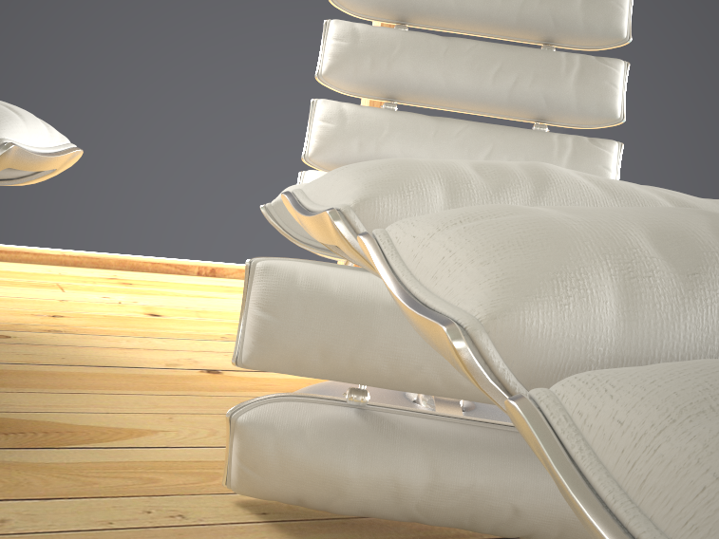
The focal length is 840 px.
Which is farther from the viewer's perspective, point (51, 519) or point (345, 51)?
point (345, 51)

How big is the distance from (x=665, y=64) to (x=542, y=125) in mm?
1851

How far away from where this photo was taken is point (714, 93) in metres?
3.28

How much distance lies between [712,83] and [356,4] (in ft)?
7.17

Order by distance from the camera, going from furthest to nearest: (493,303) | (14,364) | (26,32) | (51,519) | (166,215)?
(166,215) → (26,32) → (14,364) → (51,519) → (493,303)

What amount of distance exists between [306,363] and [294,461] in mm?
118

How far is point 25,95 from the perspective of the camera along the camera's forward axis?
227 cm

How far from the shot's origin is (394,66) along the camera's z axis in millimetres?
1502

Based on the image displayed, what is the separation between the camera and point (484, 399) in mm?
916

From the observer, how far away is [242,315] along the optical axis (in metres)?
0.93

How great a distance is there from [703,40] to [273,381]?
8.08 ft

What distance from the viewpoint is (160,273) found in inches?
97.6

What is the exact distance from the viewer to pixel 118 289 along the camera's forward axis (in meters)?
2.15

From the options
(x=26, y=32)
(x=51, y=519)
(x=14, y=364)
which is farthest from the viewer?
(x=26, y=32)

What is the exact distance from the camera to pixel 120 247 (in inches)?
96.5

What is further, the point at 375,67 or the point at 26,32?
the point at 26,32

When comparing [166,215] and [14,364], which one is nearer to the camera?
[14,364]

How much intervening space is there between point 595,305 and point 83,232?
227 cm

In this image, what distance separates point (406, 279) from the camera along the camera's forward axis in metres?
0.35

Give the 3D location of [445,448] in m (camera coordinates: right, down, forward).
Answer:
(0.10, 0.20, 0.94)

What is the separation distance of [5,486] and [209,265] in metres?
1.64

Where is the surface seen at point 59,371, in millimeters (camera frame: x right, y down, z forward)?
(-504, 171, 1399)

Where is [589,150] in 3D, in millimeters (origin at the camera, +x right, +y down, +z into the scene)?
(402, -209, 1486)
